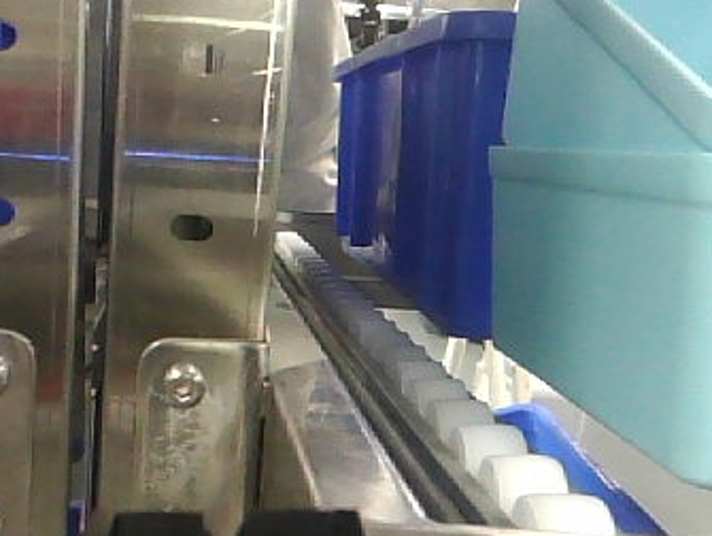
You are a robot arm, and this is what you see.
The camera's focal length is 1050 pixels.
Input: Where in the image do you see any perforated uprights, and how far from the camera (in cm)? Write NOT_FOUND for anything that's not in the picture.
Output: column 24, row 103, 26.2 centimeters
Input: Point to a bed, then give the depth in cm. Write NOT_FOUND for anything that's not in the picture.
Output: NOT_FOUND
